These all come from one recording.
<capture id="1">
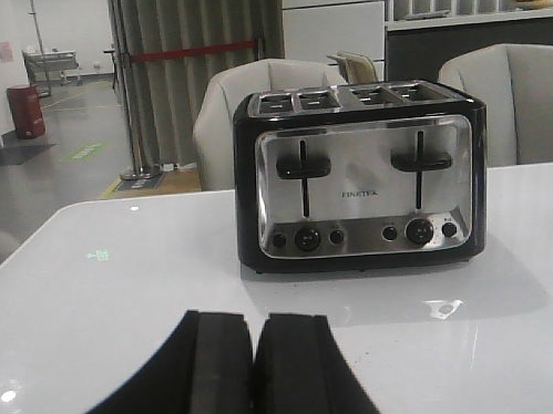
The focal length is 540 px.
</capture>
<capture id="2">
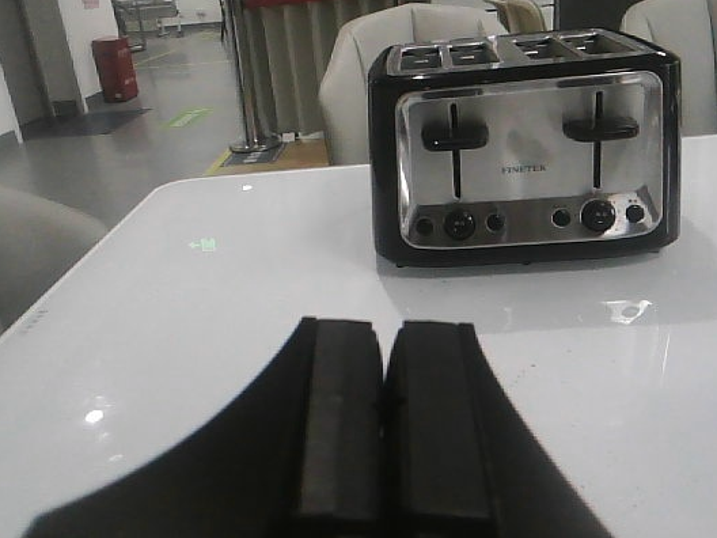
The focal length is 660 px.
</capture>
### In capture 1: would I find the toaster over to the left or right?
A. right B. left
A

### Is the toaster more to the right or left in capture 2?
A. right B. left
A

